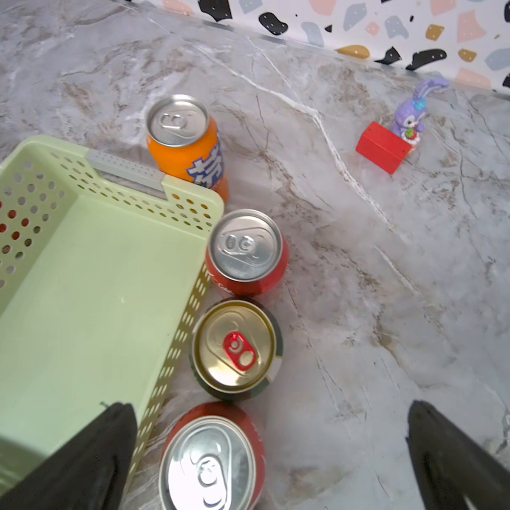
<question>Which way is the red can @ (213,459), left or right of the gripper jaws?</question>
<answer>Left</answer>
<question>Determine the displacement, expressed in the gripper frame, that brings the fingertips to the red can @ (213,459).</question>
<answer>Left 1.4 in; down 3.3 in; forward 1.4 in</answer>
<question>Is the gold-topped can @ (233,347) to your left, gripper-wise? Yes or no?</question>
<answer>Yes</answer>
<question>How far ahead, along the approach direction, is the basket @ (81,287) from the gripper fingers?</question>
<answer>7.7 in</answer>
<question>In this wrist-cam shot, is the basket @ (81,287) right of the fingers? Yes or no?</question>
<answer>No</answer>
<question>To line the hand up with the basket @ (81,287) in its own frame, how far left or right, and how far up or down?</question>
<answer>Left 8.1 in; down 3.1 in</answer>
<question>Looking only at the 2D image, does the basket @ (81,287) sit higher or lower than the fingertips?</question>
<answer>Higher</answer>
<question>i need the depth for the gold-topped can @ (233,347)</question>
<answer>7.3 in</answer>
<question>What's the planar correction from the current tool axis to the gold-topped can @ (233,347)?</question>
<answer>Left 1.0 in; down 1.8 in</answer>
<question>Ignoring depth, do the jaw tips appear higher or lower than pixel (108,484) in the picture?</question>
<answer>Higher</answer>
